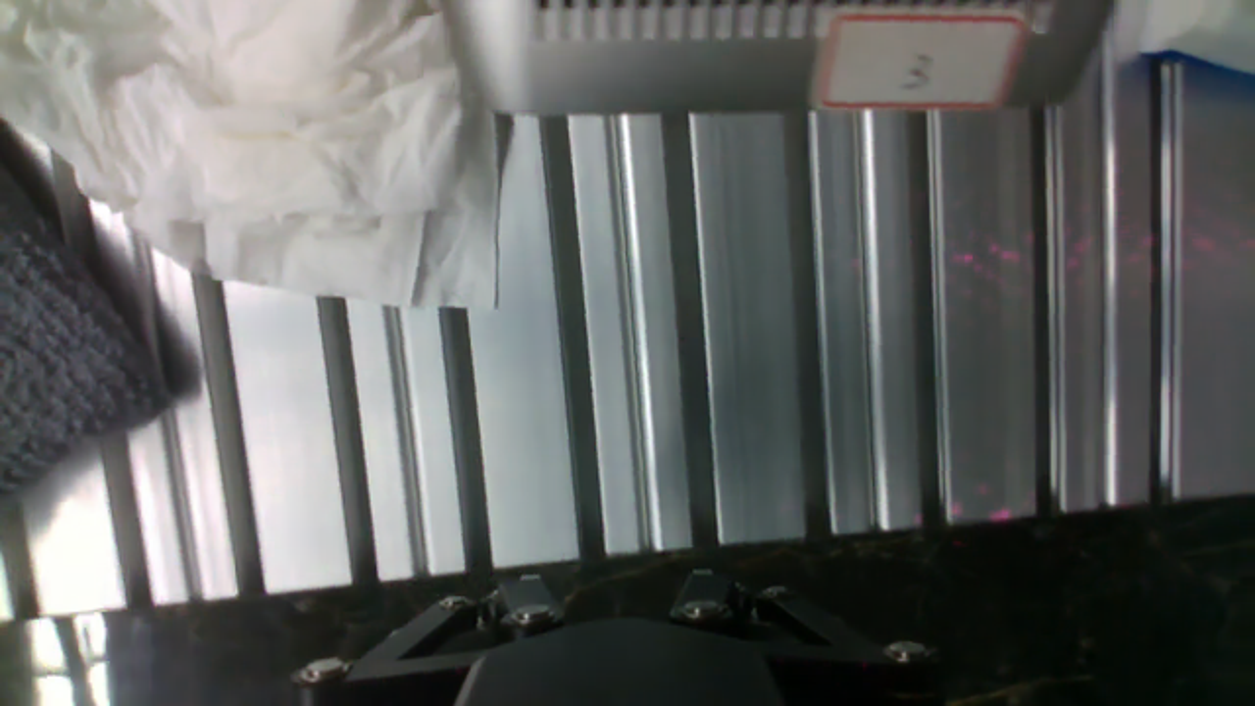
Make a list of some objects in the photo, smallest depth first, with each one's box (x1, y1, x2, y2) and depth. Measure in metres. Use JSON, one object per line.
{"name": "gray metal box", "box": [447, 0, 1112, 114], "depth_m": 0.110}
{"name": "white crumpled tissue paper", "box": [0, 0, 496, 306], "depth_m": 0.267}
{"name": "dark gray cloth", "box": [0, 169, 169, 500], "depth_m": 0.275}

